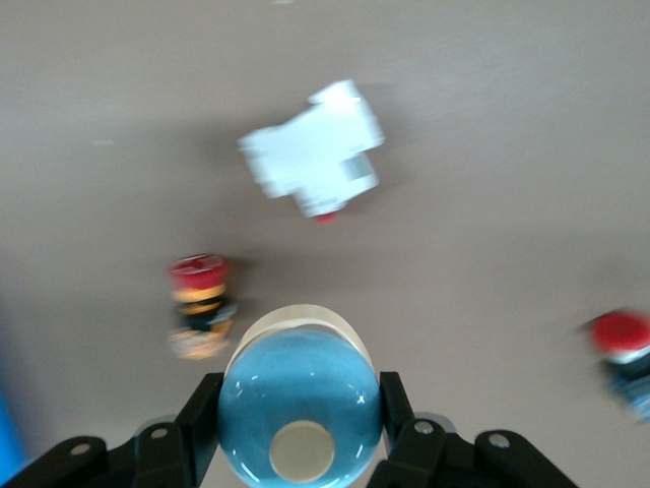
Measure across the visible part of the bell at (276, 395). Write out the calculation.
Physical span ≈ 5.2 cm
Opposite edges: (219, 395), (380, 395)
Span in the image = 380 - 219 = 161 px
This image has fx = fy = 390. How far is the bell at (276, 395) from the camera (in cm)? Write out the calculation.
Depth = focal length * physical span / span in the image = 390 * 5.2 / 161 = 12.6 cm
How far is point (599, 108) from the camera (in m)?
0.254
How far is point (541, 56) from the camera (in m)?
0.249
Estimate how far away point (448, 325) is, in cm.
31.4
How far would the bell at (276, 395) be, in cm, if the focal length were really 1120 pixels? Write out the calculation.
Depth = focal length * physical span / span in the image = 1120 * 5.2 / 161 = 36.2 cm
